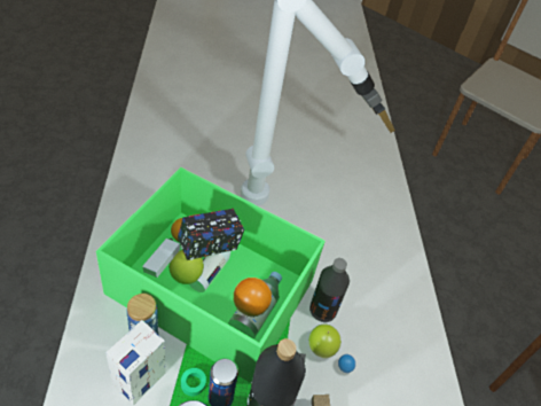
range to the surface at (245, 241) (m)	1.4
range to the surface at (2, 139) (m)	2.6
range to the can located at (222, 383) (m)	1.0
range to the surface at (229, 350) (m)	1.1
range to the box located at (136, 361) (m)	1.0
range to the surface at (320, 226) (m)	1.5
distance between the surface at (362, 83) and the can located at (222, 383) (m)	0.7
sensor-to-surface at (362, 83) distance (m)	1.3
